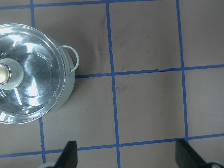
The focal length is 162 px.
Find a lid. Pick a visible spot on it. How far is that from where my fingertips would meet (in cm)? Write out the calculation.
Where the fingertips would meet: at (125, 143), depth ≈ 16.0 cm
Lid: at (35, 81), depth ≈ 48.2 cm
Ahead = object depth − fingertip depth = 48.2 − 16.0 = 32.2 cm
Right of the fingertips ≈ -24.5 cm
Down from the fingertips ≈ -6.6 cm
Straight-line distance = √(ahead² + right² + down²) = √(32.2² + (-24.5)² + (-6.6)²) = 41.0 cm
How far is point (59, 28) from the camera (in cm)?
52.0
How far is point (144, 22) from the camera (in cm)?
53.4
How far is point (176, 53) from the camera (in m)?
0.54
